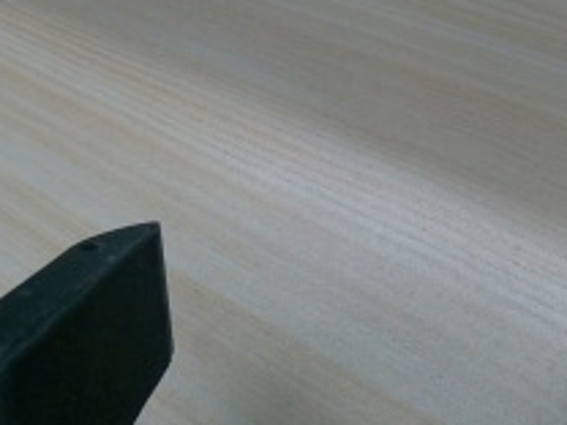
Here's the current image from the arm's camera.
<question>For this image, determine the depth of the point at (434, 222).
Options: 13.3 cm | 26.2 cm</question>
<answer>13.3 cm</answer>
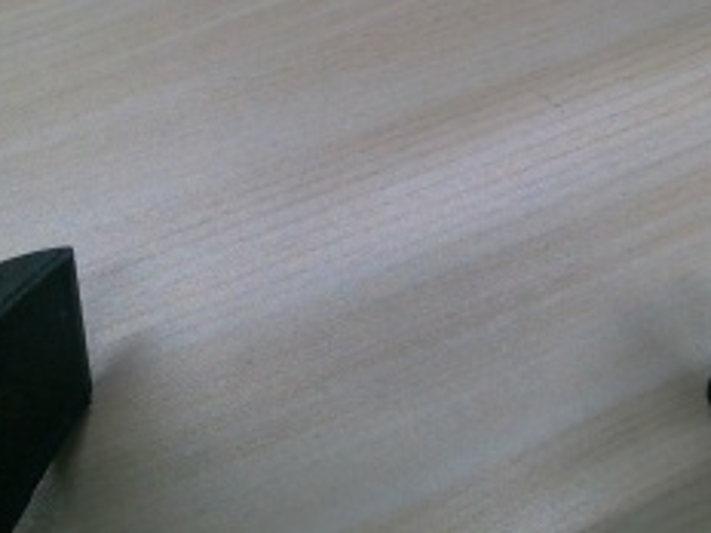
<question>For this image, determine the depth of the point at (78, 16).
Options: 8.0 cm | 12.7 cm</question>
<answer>12.7 cm</answer>
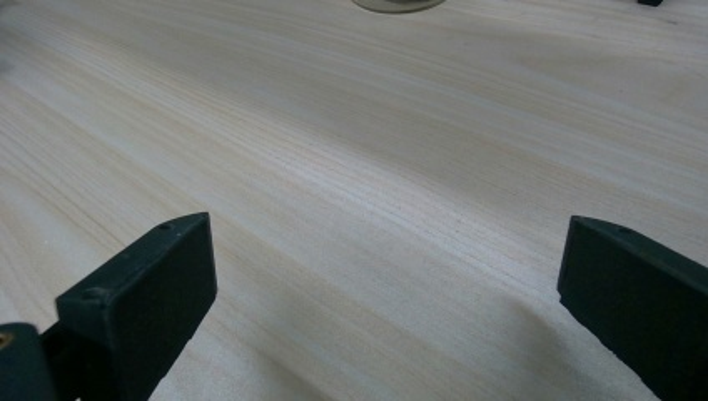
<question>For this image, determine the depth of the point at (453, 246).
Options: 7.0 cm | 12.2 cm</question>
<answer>12.2 cm</answer>
